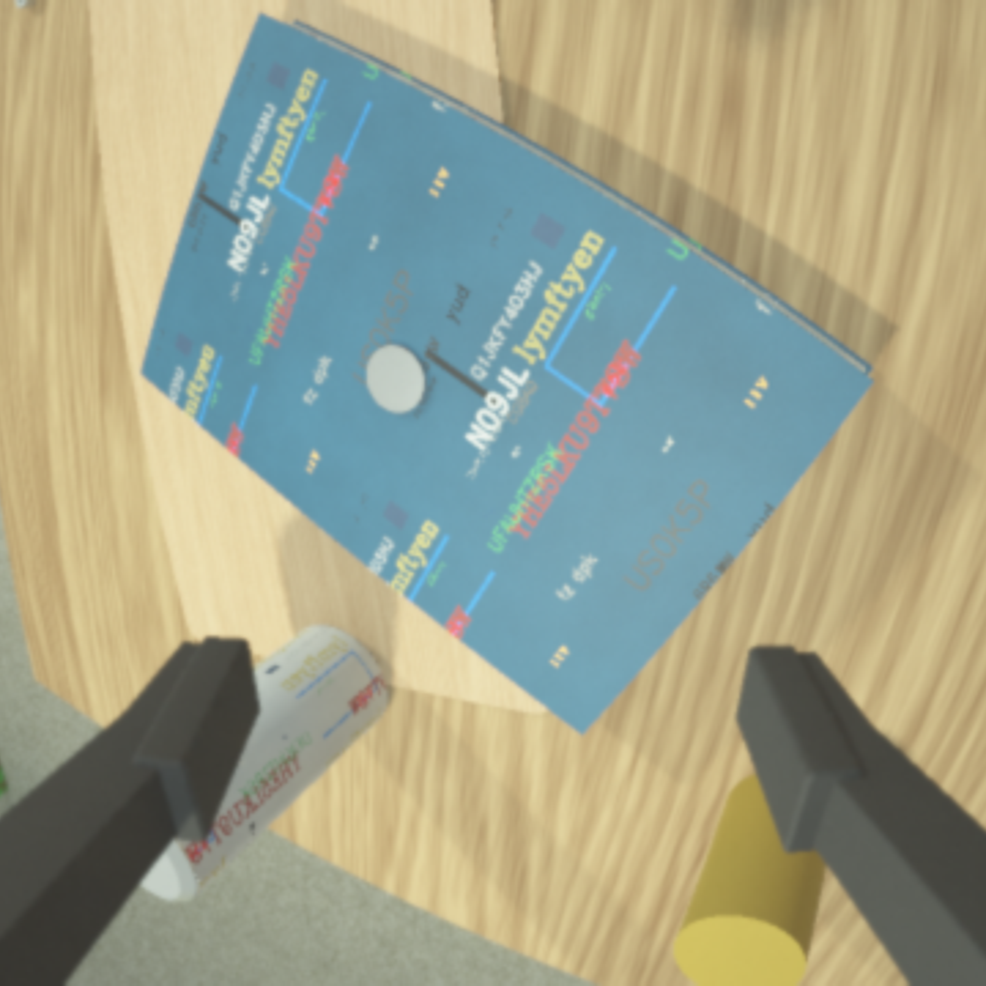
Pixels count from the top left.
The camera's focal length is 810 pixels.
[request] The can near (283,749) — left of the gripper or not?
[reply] Yes.
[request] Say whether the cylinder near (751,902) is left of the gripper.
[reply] No.
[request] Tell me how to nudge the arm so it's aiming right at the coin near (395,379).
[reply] It needs 4 cm to the left and 0 cm up.
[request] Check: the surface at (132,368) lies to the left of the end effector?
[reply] Yes.
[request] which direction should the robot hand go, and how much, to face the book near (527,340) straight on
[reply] I'd say 1 cm to the right and 2 cm up.
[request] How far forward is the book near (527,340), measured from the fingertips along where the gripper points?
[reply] 15 cm.
